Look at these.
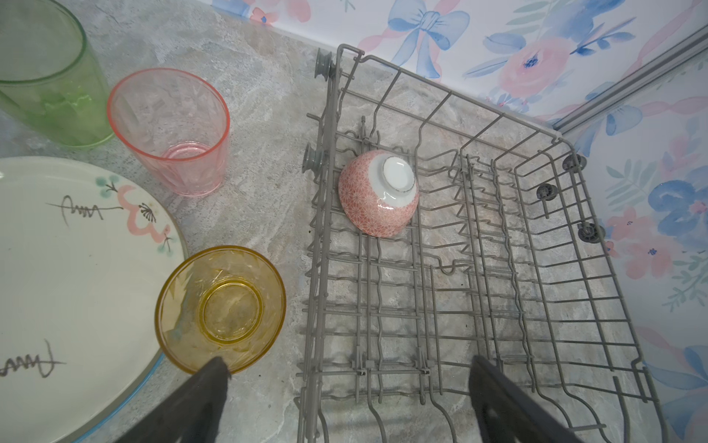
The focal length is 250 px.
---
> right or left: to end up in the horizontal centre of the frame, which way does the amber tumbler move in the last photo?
right
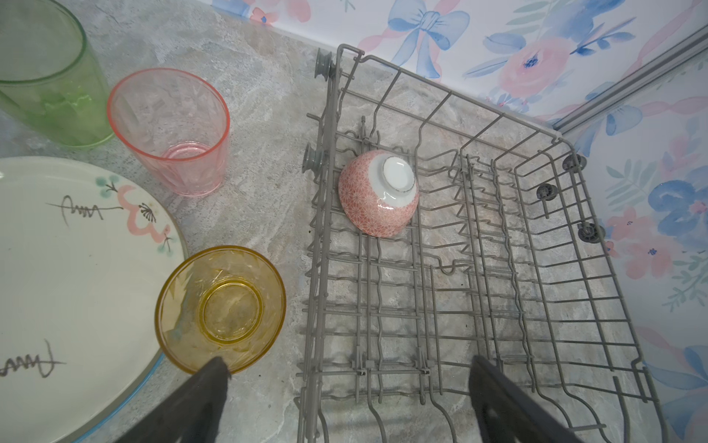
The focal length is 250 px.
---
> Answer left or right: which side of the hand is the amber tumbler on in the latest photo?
left
